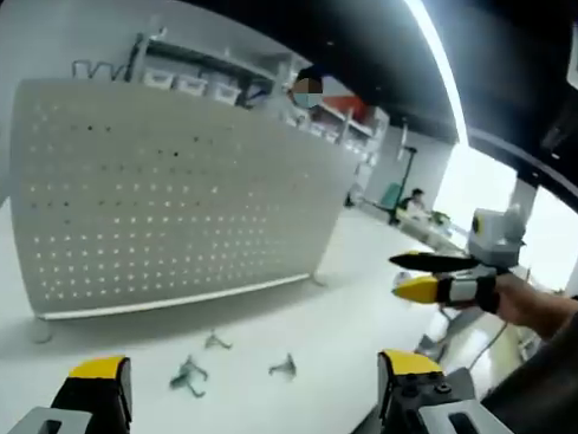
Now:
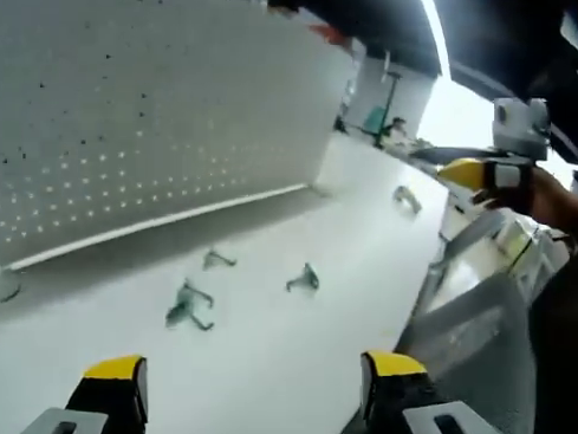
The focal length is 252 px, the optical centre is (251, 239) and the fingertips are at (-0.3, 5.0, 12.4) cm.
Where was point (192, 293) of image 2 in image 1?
[192, 367]
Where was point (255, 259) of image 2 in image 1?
[248, 345]
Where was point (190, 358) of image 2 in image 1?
[182, 420]
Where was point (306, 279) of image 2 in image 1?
[287, 366]
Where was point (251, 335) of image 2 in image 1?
[232, 406]
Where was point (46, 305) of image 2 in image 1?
[72, 355]
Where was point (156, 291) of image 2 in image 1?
[163, 361]
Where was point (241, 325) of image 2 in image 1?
[227, 399]
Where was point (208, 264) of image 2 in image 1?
[208, 345]
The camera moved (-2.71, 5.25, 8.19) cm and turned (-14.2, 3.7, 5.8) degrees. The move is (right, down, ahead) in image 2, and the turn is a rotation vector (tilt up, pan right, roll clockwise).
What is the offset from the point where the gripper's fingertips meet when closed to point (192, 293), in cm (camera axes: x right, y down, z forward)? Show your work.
Same point in image 1: (192, 367)
Lens distortion: too large to triangulate
Depth ≈ 29.4 cm
Right of the camera ≈ -7.1 cm
Down from the camera ≈ 6.5 cm
Offset = (right, down, depth) − fingertips = (-7.1, 6.5, 29.4) − (-0.3, 5.0, 12.4) = (-6.8, 1.5, 17.0) cm
Would closing now pinch that exact spot? no
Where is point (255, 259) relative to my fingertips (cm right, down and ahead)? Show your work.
Same point in image 1: (248, 345)
Lens distortion: too large to triangulate
Depth ≈ 37.2 cm
Right of the camera = (x − centre x) × depth / focal length = (255 − 251) × 37.2 / 252 = 0.6 cm
Down from the camera = (y − centre y) × depth / focal length = (259 − 239) × 37.2 / 252 = 3.0 cm
Offset = (right, down, depth) − fingertips = (0.6, 3.0, 37.2) − (-0.3, 5.0, 12.4) = (0.9, -2.0, 24.8) cm
Would closing now pinch that exact spot? no
